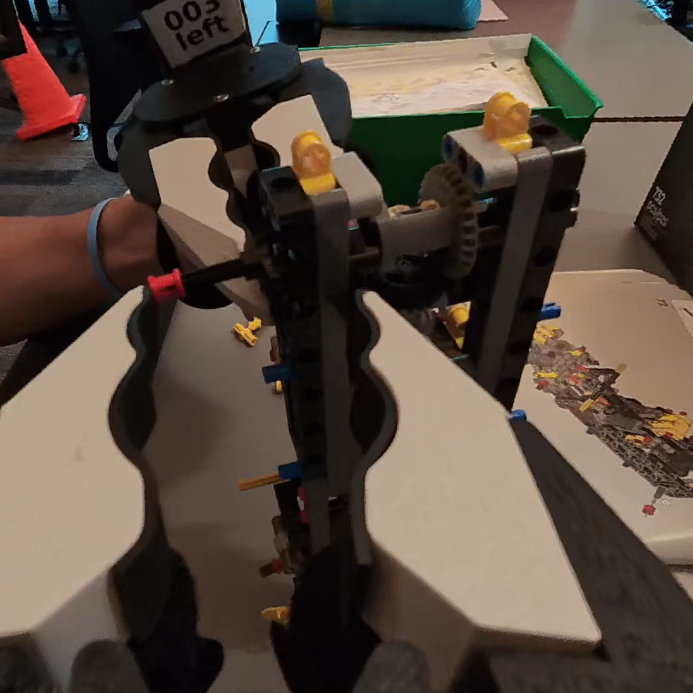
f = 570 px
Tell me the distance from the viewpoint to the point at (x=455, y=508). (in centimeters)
8
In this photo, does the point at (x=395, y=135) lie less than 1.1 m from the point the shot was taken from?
Yes.
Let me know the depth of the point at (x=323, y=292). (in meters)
0.14
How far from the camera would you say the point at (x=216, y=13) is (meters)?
0.24
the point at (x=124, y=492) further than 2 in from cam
Yes.
